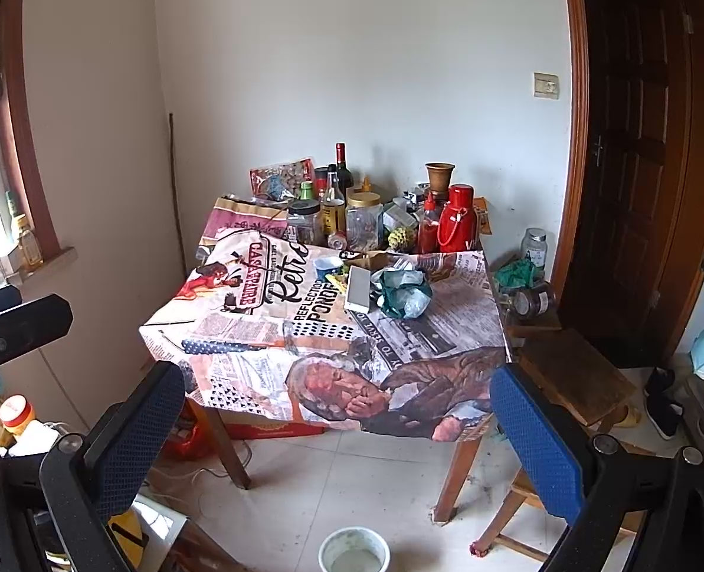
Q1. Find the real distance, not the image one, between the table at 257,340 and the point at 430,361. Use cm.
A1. 32.7cm

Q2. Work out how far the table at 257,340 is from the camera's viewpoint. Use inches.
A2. 26.9in

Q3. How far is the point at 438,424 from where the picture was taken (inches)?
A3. 25.9in

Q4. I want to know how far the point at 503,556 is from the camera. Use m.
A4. 0.809m

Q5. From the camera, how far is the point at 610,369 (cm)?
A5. 86.6cm

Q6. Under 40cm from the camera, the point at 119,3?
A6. No

